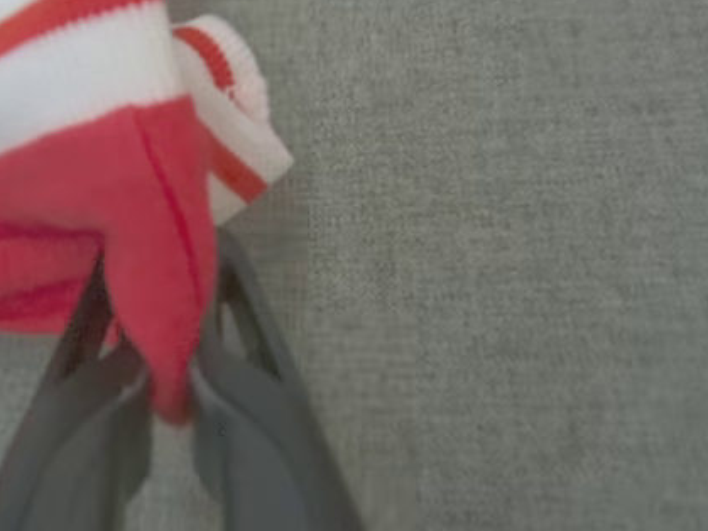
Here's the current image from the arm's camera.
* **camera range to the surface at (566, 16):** 15.9 cm
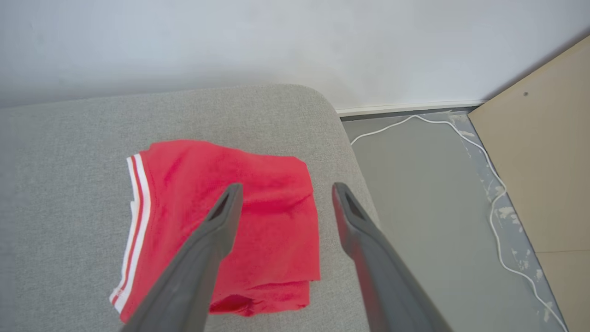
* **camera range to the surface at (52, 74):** 35.9 cm
